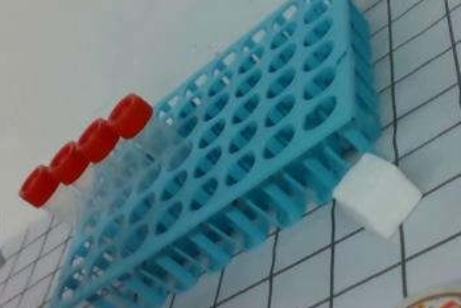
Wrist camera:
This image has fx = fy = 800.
Operator: Which side of the tape roll at [443, 306] would you tap to send it toward the middle of the picture, left or right?
Robot: right
Operator: Would the white cube at [375, 191] survive a crop that discards the right half of the image?
Robot: no
Operator: Someone directly in front of the camera, looking back at it, wants to face the tape roll at [443, 306]. Should they turn right or left?
Robot: left
